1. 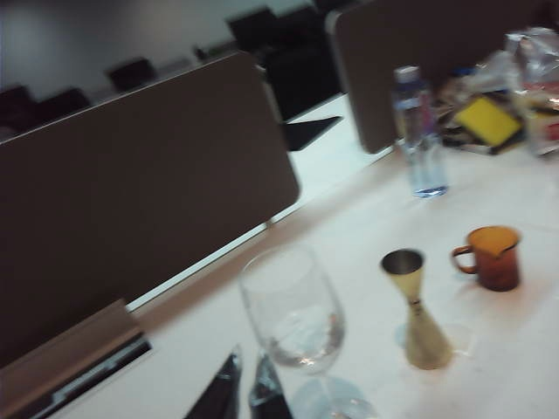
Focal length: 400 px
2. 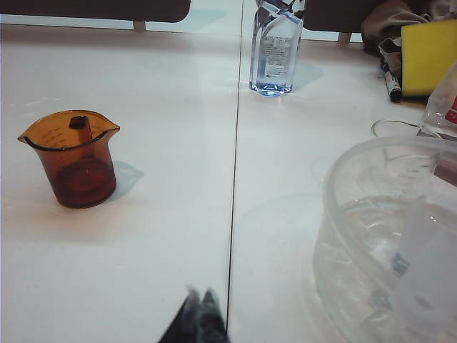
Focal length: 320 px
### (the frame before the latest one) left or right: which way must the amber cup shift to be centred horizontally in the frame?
left

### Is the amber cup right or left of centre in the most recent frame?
left

